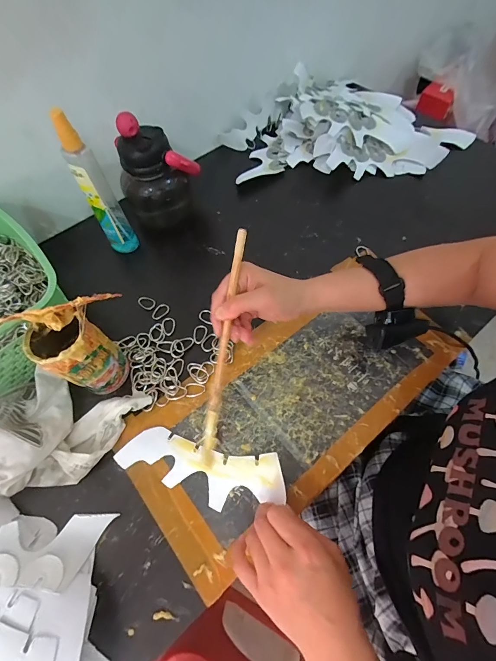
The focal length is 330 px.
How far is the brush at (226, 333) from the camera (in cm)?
37.4
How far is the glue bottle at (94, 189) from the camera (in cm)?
47.9
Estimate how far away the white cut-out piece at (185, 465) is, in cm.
38.4
